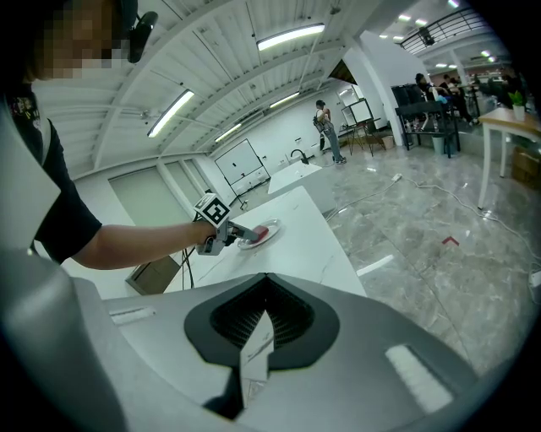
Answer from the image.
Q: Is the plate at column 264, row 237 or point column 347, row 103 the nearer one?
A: plate at column 264, row 237
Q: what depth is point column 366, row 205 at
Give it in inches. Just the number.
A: 51.8
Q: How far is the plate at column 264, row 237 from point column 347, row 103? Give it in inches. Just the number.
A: 253.7
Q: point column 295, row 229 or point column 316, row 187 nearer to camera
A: point column 295, row 229
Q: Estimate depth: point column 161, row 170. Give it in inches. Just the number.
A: 117.1
